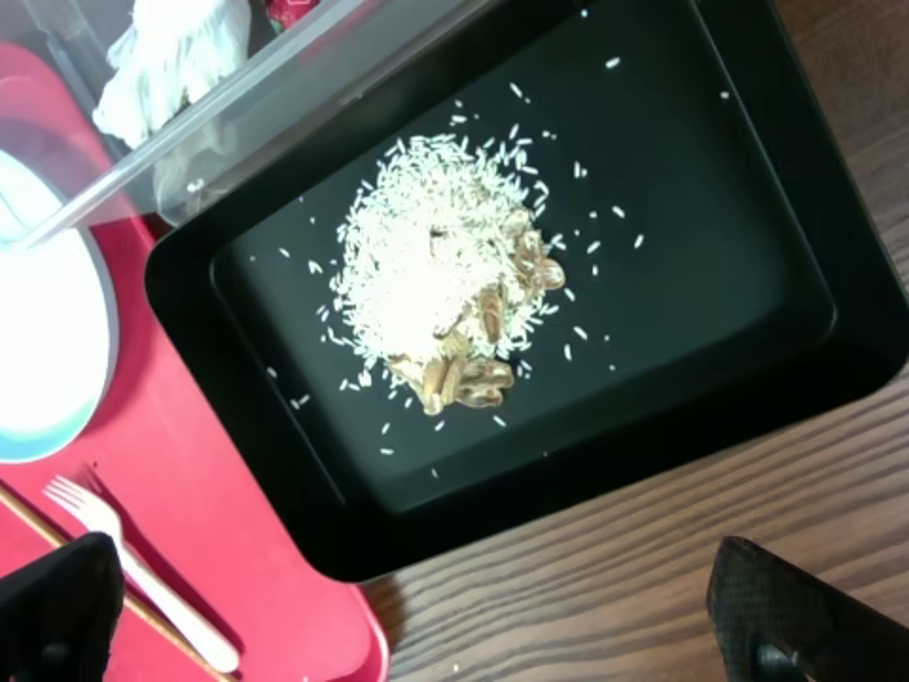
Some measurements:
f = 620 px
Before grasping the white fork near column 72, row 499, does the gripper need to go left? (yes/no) yes
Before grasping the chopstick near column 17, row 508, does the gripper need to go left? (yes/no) yes
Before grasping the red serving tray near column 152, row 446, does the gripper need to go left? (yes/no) yes
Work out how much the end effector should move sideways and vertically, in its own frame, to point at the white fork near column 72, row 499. It's 21.0 cm left and 17.2 cm down in the gripper's frame.
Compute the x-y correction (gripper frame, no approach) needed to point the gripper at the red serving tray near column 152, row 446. Shift 15.3 cm left and 13.2 cm down.
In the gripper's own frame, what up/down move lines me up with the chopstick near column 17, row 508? For the arm to point straight at the chopstick near column 17, row 508, its up/down shift in the gripper frame is 18.8 cm down.
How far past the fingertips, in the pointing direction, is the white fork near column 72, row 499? 22.5 cm or so.
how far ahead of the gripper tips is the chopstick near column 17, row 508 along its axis 23.5 cm from the fingertips.
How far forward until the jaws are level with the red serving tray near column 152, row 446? About 22.4 cm along the axis.
